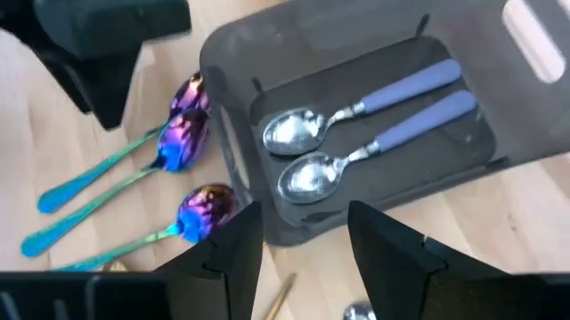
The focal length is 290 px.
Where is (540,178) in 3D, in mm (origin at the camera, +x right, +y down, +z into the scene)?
(191, 13, 212)

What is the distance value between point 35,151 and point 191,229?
0.184m

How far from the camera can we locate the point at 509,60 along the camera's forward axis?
236 mm

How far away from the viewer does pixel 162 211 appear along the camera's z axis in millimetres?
244

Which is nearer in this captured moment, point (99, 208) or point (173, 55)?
point (99, 208)

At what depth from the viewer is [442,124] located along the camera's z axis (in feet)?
0.740

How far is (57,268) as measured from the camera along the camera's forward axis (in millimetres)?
243

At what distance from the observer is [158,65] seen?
0.279 metres

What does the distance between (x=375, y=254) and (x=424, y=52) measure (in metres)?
0.221

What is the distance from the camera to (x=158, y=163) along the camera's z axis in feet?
0.808

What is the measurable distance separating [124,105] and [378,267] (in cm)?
19.7

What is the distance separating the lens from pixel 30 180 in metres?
0.267

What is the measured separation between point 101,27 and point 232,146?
0.285ft

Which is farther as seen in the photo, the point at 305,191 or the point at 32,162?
the point at 32,162

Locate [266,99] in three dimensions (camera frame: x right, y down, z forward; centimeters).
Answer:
(-1.4, -5.5, 25.4)

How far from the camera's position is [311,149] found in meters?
0.229

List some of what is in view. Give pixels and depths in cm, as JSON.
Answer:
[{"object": "dark tray", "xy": [356, 53], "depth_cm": 24.7}]

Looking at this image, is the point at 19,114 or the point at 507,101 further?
the point at 19,114
